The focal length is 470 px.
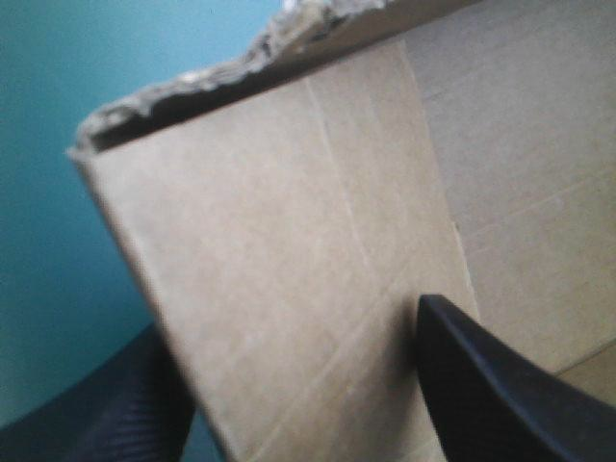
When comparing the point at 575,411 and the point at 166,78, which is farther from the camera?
the point at 166,78

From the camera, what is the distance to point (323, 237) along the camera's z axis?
0.332ft

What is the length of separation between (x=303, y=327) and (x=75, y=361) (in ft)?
0.74

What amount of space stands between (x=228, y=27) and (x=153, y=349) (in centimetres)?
28.7

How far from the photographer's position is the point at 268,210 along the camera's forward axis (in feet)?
0.28

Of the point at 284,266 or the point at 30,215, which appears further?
the point at 30,215

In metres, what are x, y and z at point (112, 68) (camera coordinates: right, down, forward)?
(-0.123, -0.089, 0.307)

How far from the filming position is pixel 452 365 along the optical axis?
95mm

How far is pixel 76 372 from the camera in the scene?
266 mm

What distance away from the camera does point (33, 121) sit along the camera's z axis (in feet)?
0.94

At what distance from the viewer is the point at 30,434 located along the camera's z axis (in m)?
0.07

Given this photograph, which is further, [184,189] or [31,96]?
[31,96]

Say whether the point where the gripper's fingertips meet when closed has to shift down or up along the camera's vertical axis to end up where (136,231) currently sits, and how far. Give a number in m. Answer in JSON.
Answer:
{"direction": "up", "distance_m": 0.028}

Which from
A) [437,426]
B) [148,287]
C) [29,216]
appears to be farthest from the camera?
[29,216]

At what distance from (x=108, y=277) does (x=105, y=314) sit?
0.068ft

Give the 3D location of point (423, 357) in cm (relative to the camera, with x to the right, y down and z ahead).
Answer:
(2.8, 3.5, 11.3)

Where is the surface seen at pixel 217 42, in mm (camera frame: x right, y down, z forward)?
(-60, -113, 329)

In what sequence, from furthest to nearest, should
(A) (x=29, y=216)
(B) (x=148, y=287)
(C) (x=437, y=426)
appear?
(A) (x=29, y=216) > (C) (x=437, y=426) > (B) (x=148, y=287)

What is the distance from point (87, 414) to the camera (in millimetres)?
72

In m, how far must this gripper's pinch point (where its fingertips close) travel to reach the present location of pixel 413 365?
0.03

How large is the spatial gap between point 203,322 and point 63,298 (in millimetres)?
236

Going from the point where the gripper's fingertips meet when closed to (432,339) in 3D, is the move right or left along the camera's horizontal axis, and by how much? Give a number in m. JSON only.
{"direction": "right", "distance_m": 0.027}

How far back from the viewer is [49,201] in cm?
28.1

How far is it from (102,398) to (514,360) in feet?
0.23

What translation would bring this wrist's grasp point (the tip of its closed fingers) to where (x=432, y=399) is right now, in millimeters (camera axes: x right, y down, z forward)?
(28, 12, -11)

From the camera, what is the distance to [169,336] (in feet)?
0.22

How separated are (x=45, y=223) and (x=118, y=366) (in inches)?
8.83
